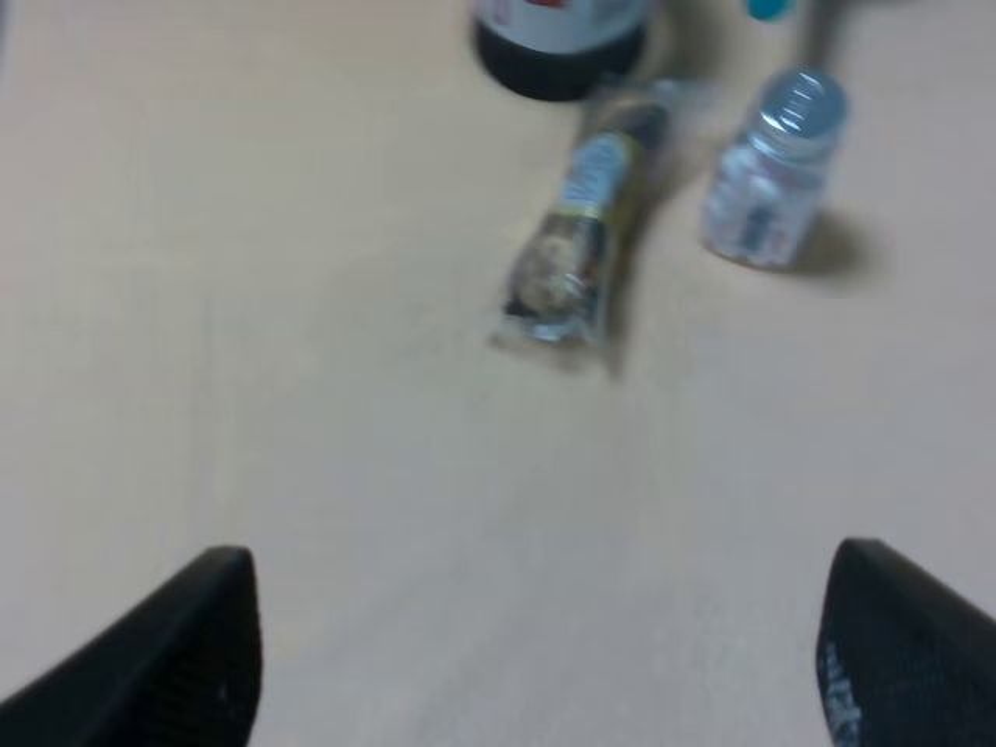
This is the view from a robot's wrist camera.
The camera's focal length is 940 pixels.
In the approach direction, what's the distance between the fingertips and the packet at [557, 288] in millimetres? 239 mm
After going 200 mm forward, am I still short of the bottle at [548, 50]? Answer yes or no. yes
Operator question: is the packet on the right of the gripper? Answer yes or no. yes
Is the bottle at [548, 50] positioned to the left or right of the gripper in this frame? right
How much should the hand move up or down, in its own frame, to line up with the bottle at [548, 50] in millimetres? 46 mm up
